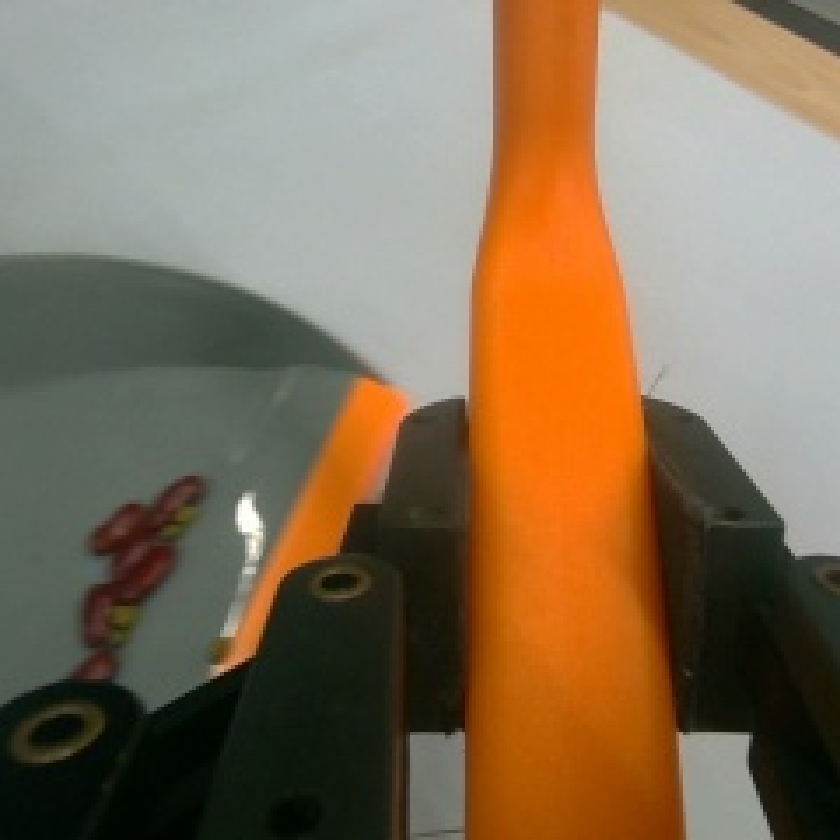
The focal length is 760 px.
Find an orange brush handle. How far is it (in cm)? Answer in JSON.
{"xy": [575, 768], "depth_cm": 7.4}
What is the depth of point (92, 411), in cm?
22.5
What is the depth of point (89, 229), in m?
0.270
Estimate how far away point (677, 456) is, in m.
0.090
